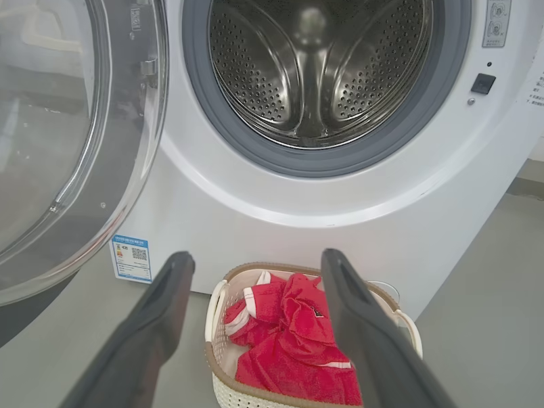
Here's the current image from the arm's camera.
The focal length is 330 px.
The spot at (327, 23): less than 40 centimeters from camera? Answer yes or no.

no

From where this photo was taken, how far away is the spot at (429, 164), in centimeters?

Roughly 47.1 centimeters from the viewpoint.

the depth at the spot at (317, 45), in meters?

Around 0.721 meters.

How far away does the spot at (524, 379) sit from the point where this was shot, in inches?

It's 24.7 inches away.

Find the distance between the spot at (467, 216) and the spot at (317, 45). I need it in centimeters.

I'd say 46.9 centimeters.

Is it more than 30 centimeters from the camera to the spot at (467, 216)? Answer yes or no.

yes

